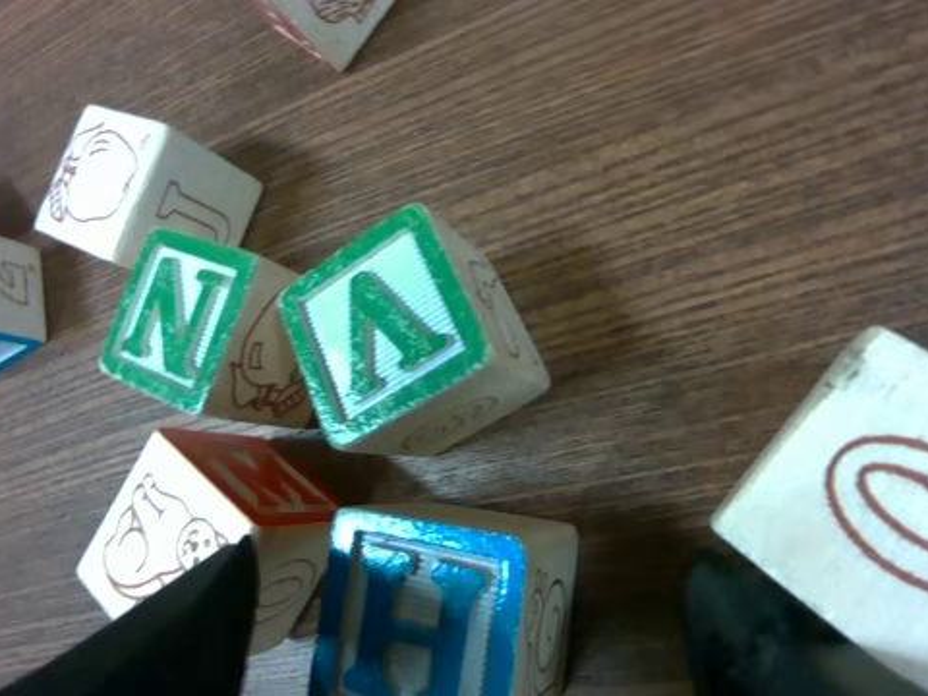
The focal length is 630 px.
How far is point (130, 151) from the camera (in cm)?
12.7
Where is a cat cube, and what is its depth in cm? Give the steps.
Position in the image: (142, 182)
Edges: (123, 265), (180, 134)
Span in pixels = √((180 − 123)² + (265 − 134)²) = 143 px
Actual span ≈ 2.9 cm
Distance from the camera = focal length × actual span ÷ span in pixels = 630 × 2.9 ÷ 143 = 12.8 cm
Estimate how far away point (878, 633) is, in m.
0.065
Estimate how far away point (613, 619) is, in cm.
10.2
